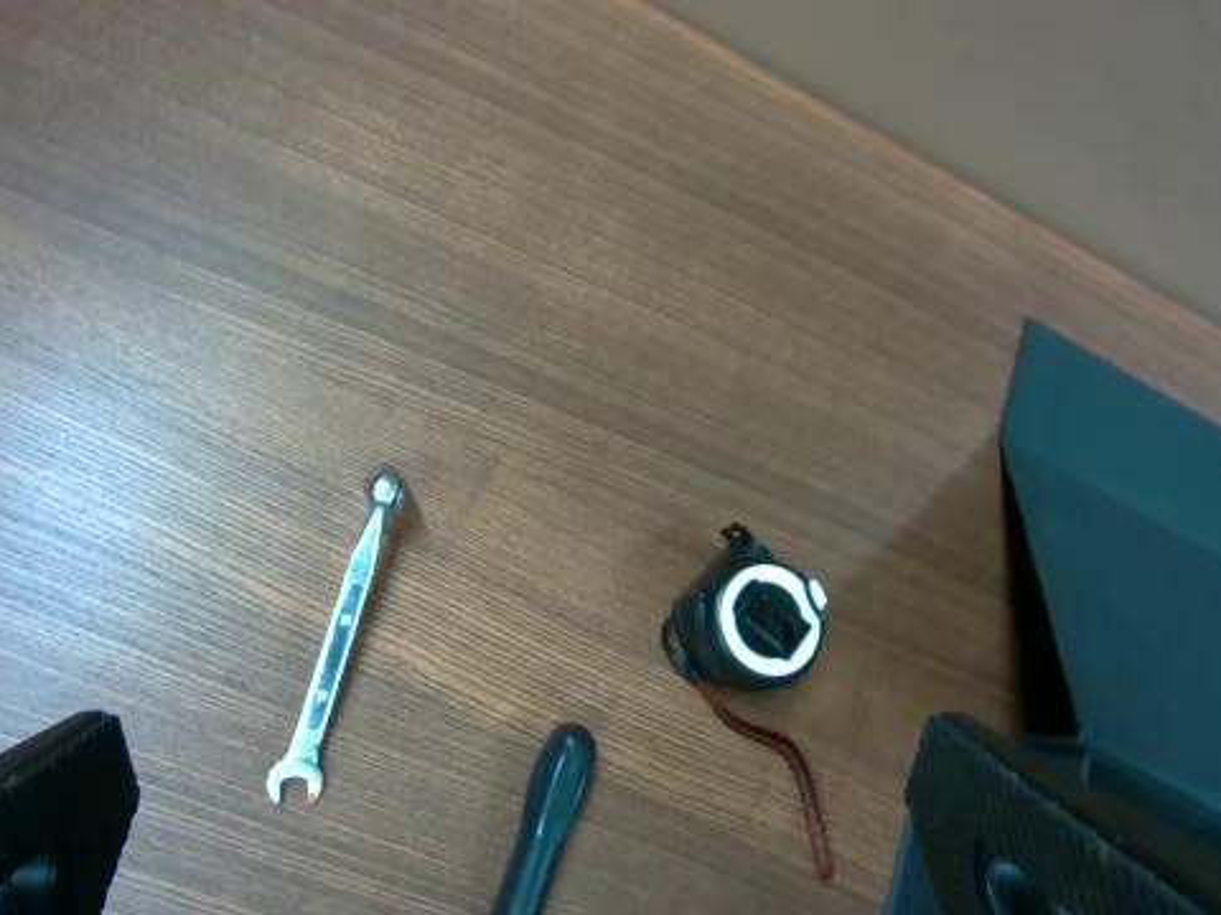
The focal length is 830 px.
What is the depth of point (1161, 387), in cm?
46.6
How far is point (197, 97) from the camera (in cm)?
37.5
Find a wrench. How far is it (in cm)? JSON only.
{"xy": [298, 766], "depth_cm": 30.4}
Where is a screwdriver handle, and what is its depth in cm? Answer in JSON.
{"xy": [563, 771], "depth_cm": 31.4}
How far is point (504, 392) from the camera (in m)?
0.37
